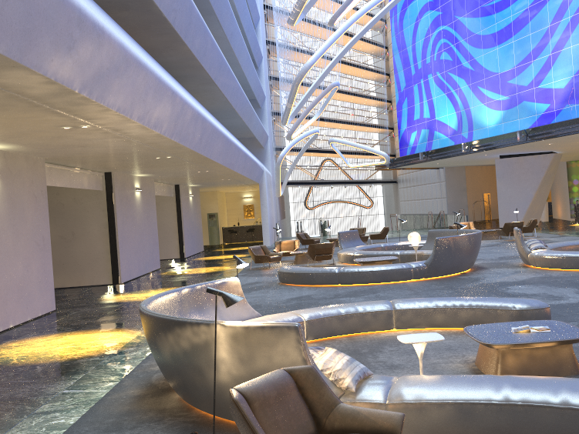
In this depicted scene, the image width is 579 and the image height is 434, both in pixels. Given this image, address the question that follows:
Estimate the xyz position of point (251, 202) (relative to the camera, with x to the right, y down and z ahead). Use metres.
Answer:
(-2.67, -1.01, 48.64)

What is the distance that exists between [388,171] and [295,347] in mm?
59653

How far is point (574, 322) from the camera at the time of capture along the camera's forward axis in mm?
9561

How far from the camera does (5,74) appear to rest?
22.9 ft

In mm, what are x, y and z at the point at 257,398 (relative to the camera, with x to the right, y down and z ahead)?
(-208, 1175, 4445)

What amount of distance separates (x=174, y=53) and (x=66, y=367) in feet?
42.4

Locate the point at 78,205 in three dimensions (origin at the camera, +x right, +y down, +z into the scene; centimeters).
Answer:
(-642, -36, 2107)

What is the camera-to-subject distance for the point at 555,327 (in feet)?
24.2

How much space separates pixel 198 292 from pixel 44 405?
240 cm

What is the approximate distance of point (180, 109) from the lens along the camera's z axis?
44.2 ft

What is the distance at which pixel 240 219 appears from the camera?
160ft

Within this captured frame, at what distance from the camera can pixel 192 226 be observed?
34.2 m

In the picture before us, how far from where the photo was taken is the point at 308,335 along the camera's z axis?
9.49 meters

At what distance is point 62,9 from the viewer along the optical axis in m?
6.99

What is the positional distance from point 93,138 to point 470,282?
8385 mm

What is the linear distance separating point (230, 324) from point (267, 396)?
1.25 m

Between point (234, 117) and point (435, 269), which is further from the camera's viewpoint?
point (234, 117)

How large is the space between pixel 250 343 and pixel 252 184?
32.3 metres

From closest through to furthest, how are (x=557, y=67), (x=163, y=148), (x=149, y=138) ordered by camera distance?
(x=149, y=138) < (x=163, y=148) < (x=557, y=67)

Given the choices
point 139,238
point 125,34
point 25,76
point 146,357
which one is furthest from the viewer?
point 139,238

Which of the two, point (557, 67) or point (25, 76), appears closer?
point (25, 76)

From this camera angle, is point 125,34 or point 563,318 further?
point 125,34

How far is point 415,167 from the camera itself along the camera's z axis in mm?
47534
